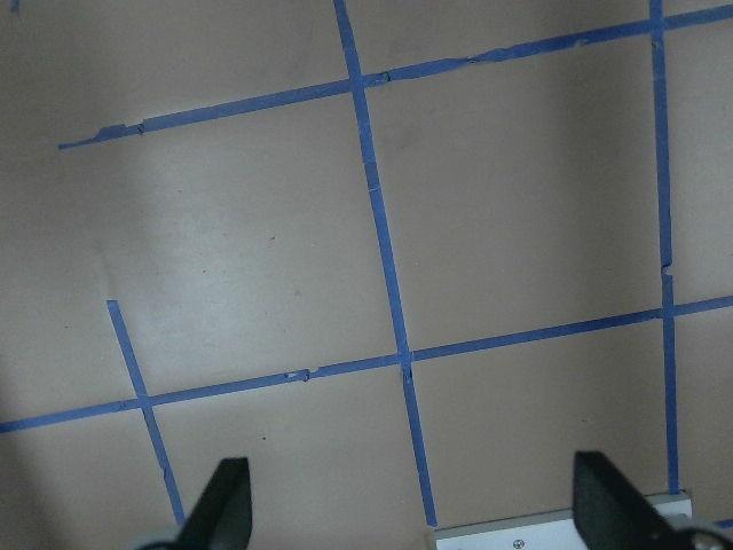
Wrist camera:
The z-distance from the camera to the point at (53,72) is 421mm.
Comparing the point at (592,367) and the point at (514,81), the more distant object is the point at (592,367).
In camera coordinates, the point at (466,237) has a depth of 457mm.
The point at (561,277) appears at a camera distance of 466mm.
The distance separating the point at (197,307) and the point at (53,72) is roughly 220mm.
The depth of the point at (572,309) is 474mm.
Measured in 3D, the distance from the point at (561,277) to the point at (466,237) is 92mm.
